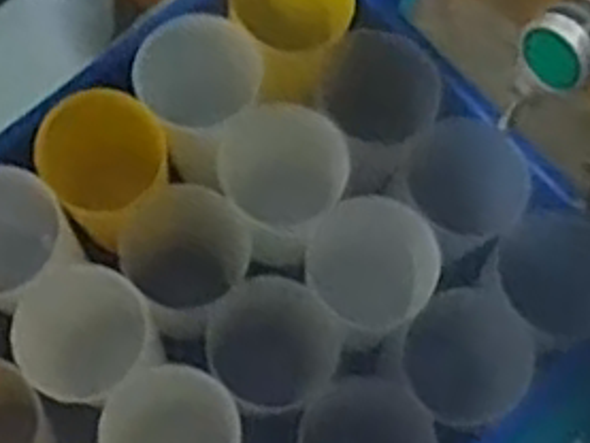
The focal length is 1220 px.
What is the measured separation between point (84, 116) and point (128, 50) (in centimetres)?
4.7

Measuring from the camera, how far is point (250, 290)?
57.4 centimetres

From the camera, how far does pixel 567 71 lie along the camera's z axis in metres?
0.417

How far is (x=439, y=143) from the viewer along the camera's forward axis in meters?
0.603

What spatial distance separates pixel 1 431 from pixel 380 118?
0.894 feet

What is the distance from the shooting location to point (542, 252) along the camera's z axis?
23.08 inches

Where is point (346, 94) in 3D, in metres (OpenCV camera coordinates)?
(0.026, -0.065, 0.623)

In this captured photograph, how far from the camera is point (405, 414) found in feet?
1.845

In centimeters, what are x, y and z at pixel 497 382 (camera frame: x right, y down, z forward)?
(9.8, 7.8, 60.0)

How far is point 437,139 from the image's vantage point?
0.603 meters

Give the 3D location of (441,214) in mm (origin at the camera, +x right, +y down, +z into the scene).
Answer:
(73, -4, 611)

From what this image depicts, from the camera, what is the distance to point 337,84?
2.051 ft

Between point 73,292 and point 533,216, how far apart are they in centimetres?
22.5

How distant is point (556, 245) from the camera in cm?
58.1

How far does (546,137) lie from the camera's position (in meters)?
0.451
